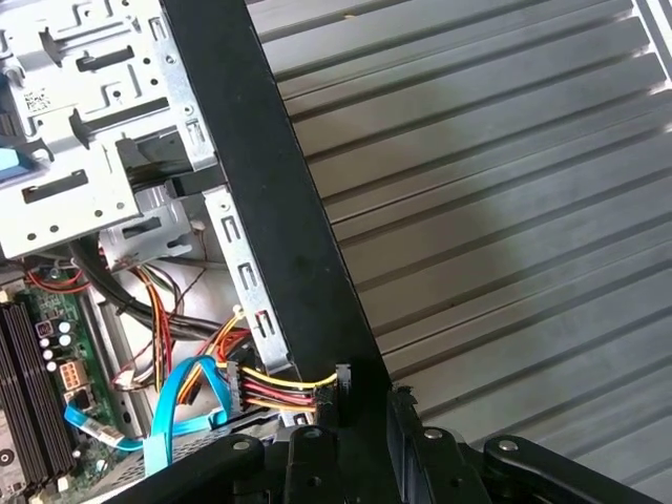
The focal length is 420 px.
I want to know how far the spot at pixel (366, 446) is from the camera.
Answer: 17.3 centimetres
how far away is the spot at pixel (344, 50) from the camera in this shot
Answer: 37.9 centimetres
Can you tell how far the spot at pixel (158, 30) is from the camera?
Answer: 19.1 centimetres
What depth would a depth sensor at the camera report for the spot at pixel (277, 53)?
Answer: 37.4 centimetres
